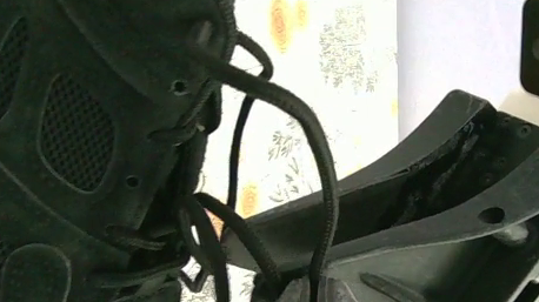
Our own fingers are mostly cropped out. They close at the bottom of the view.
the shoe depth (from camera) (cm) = 12.1
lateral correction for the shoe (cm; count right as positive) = -7.0
